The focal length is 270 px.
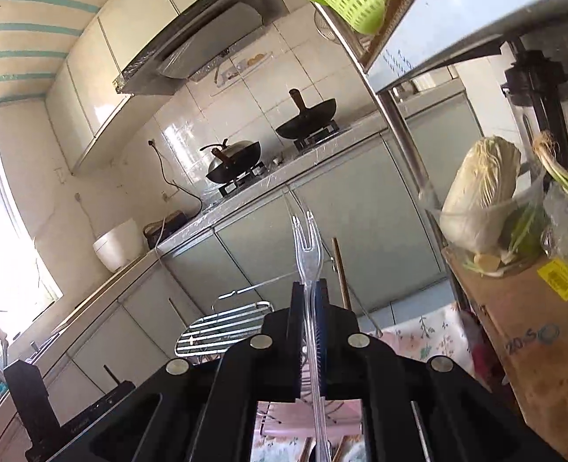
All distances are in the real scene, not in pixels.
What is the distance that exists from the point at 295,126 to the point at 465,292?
37.75 inches

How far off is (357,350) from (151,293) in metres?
1.287

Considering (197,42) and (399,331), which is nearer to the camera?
(399,331)

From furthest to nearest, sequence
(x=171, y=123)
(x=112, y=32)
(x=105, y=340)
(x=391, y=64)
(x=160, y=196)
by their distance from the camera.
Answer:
(x=160, y=196), (x=171, y=123), (x=112, y=32), (x=105, y=340), (x=391, y=64)

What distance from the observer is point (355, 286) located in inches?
45.28

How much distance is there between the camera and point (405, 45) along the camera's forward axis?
0.557ft

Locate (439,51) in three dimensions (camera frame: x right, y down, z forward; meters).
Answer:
(0.098, -0.116, 0.125)

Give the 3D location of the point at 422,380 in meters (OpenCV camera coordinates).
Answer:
(0.041, 0.047, 0.066)

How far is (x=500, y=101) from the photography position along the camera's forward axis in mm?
543

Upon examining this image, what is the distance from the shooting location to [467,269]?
400 millimetres

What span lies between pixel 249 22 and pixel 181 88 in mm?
622

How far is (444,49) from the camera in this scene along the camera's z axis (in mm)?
117

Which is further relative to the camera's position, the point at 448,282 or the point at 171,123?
the point at 171,123

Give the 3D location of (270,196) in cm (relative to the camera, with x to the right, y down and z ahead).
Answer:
(-5.3, -13.2, 105.3)

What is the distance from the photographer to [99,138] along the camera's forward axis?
1318 millimetres

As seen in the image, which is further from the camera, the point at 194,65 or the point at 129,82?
the point at 194,65

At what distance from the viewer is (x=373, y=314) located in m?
1.191

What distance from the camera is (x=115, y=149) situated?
165.5cm

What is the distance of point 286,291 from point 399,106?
2.977 ft

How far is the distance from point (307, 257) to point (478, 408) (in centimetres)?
10.1

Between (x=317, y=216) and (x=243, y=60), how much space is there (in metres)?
1.051

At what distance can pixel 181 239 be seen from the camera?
121.9 centimetres

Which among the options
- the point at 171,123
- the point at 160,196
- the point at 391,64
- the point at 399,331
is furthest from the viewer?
the point at 160,196
